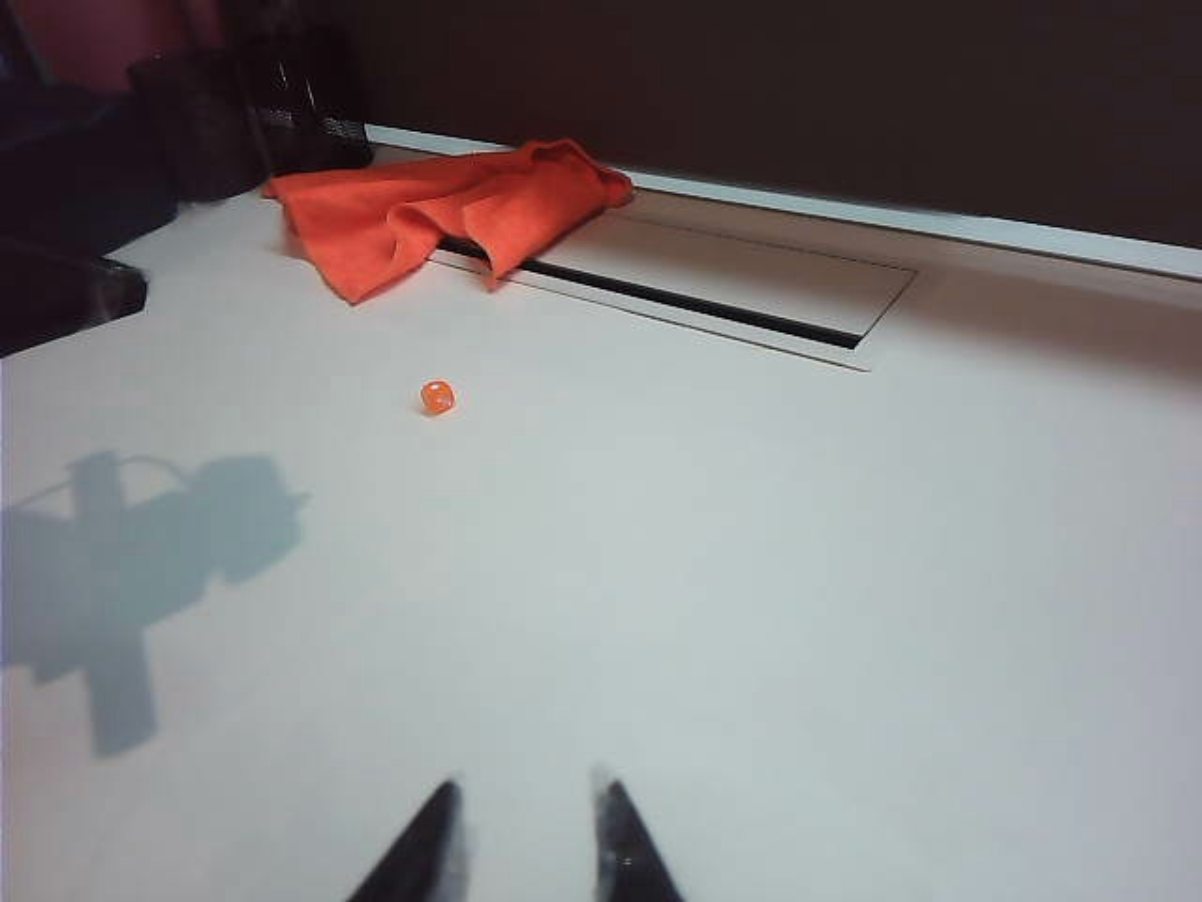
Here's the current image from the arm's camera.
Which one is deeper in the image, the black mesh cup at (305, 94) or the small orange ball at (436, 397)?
the black mesh cup

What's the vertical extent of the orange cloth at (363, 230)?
34 millimeters

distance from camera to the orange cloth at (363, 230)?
580 millimeters

